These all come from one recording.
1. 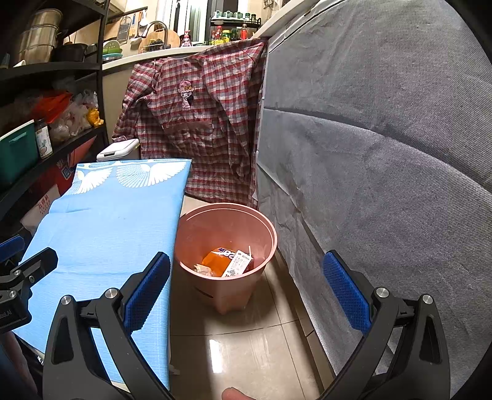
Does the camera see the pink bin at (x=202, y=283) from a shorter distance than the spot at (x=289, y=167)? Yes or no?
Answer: yes
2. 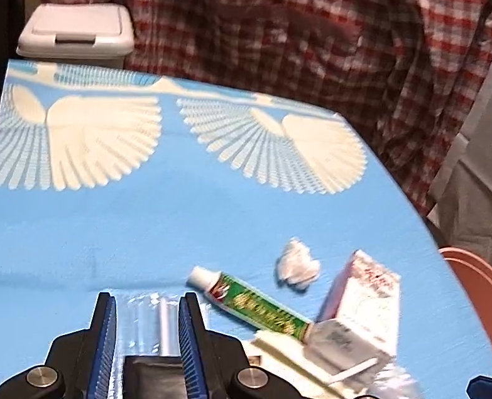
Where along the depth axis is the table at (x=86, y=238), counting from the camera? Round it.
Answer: about 0.28 m
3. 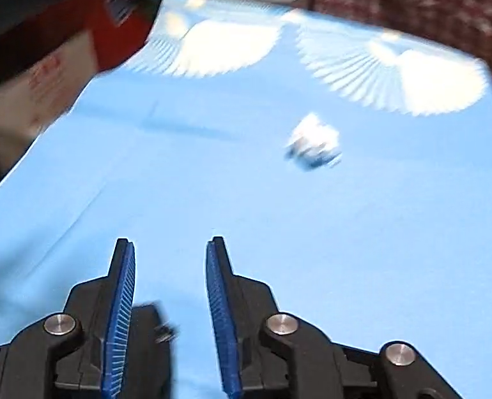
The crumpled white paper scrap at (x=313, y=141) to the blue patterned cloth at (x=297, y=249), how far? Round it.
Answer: about 0.09 m
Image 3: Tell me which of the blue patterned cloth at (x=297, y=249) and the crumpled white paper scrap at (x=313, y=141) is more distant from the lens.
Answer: the crumpled white paper scrap
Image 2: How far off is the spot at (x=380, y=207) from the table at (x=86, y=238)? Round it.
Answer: about 0.33 m
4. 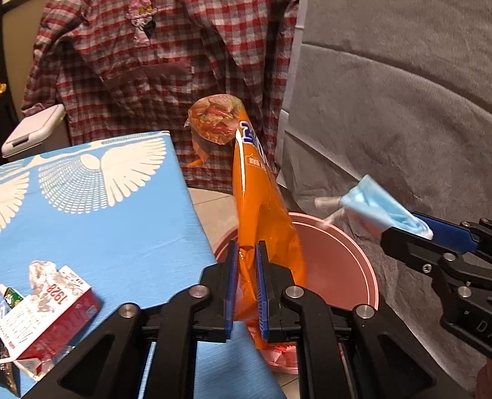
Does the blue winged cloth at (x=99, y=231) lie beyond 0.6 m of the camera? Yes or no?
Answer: no
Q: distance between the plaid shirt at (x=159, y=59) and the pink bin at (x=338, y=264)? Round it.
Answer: about 0.63 m
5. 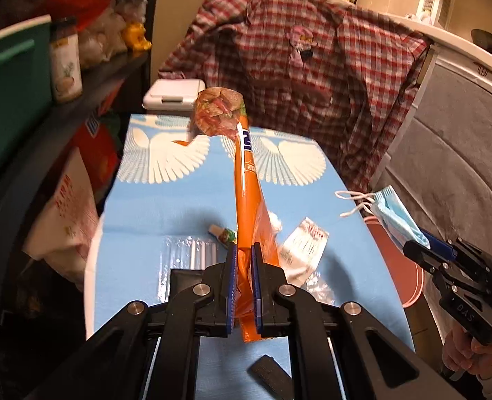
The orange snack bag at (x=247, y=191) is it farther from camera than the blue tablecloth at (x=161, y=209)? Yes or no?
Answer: no
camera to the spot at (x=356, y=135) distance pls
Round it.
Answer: about 0.61 m
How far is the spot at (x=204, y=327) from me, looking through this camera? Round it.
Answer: about 0.06 m
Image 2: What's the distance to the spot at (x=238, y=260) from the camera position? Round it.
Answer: about 0.32 m
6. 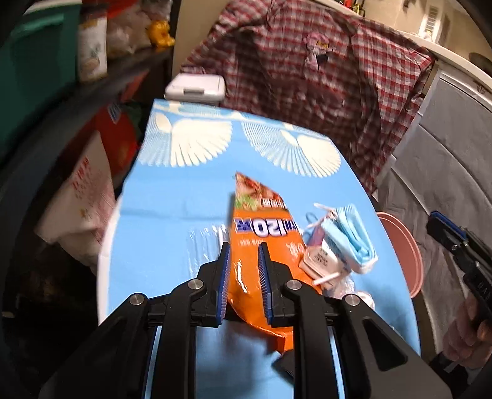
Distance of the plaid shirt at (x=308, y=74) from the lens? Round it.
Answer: about 0.57 m
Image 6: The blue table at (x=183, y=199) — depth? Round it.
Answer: about 0.26 m
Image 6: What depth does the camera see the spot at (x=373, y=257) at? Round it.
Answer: about 0.15 m
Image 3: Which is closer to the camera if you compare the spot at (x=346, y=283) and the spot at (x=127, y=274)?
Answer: the spot at (x=127, y=274)
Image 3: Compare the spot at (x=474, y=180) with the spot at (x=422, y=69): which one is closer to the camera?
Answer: the spot at (x=474, y=180)
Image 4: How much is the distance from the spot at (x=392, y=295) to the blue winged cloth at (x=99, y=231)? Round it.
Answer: about 0.44 m
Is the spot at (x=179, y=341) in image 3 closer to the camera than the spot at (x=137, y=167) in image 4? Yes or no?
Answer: yes
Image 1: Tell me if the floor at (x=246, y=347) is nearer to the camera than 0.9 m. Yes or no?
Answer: yes
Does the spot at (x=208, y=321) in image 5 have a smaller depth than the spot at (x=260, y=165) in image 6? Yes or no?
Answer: yes
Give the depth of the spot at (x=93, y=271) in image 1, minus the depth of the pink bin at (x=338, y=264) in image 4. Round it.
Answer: -0.12 m
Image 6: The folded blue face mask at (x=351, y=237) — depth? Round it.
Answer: about 0.17 m
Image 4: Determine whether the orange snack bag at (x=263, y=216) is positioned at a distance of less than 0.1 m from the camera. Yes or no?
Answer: no
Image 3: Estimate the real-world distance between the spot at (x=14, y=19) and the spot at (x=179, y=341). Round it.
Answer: about 0.37 m
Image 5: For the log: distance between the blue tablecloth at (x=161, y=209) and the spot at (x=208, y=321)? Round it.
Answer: about 0.27 m
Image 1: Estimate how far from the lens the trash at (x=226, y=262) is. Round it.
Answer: about 0.54 m
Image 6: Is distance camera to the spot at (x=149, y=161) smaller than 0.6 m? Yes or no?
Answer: yes
